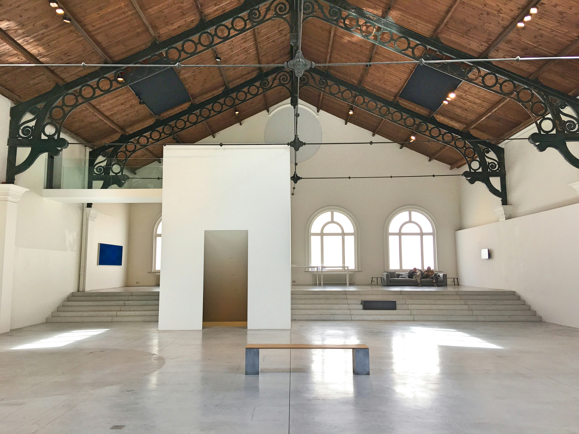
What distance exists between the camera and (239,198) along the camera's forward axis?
9.27 meters

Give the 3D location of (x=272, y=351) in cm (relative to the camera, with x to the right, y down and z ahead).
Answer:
(-25, 206, 669)

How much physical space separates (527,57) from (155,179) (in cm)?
855

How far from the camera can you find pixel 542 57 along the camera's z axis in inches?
252

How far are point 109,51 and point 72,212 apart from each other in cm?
508

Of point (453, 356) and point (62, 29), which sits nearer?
point (453, 356)

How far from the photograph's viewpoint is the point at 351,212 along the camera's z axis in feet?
54.5

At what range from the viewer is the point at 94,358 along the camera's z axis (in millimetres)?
6238

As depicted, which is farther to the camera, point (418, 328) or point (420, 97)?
point (420, 97)

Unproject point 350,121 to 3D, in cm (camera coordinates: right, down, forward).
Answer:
(235, -370, 1688)

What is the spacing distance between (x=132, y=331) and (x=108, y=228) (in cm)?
625

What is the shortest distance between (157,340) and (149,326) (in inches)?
80.5

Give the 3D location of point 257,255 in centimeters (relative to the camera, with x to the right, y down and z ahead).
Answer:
(-66, 81, 909)

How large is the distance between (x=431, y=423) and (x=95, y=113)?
10.7m

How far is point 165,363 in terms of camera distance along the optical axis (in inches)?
230

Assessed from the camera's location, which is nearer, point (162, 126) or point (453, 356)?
point (453, 356)

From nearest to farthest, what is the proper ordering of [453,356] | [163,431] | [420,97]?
[163,431]
[453,356]
[420,97]

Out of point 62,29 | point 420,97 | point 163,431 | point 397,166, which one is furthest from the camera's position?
point 397,166

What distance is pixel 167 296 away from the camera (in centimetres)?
899

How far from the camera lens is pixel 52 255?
36.3 ft

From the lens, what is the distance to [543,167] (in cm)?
1098

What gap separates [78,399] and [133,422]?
1018 millimetres

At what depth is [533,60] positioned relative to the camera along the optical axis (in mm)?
8875
